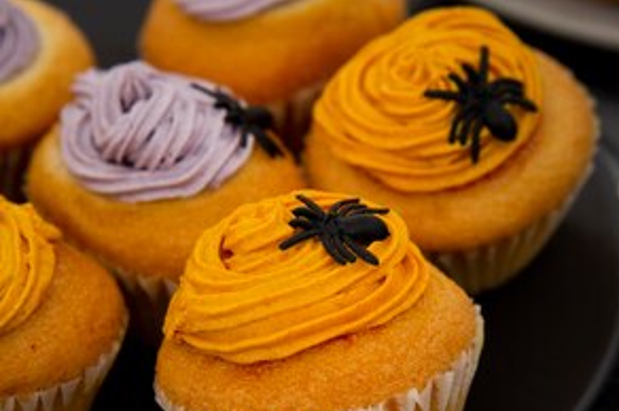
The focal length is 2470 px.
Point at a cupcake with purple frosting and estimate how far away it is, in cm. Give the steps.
Position in the image: (151, 174)
Endpoints: (56, 225), (263, 111)
Span in the image = √((263 - 56)² + (225 - 111)²) = 236 px
Actual span ≈ 5.3 cm
Depth = focal length × actual span / span in the image = 2470 × 5.3 / 236 = 55.5 cm
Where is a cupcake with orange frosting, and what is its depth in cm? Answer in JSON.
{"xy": [319, 365], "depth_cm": 50.4}
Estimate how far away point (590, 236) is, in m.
0.593
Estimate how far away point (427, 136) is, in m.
0.555
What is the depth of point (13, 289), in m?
0.515
